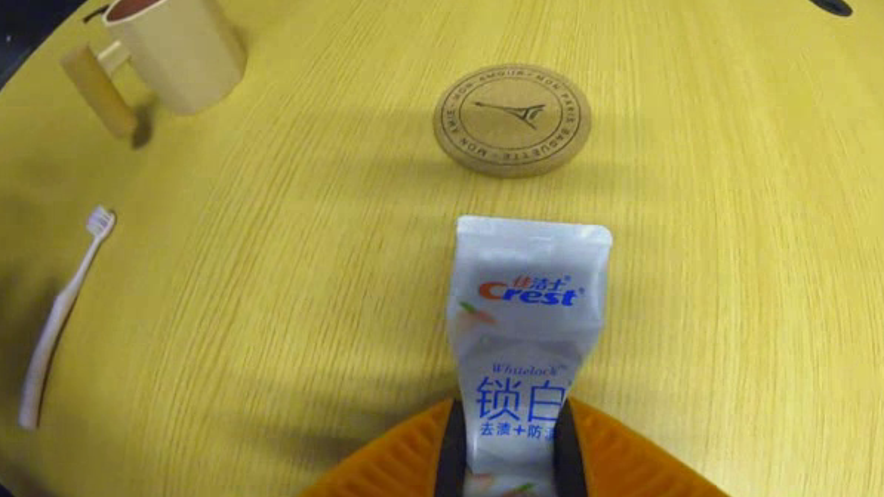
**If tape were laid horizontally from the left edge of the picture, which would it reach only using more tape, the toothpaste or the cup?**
the toothpaste

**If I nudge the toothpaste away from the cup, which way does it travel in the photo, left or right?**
right

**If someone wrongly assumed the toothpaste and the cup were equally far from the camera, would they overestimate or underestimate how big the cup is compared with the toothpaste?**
underestimate

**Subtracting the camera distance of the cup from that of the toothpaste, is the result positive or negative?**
negative

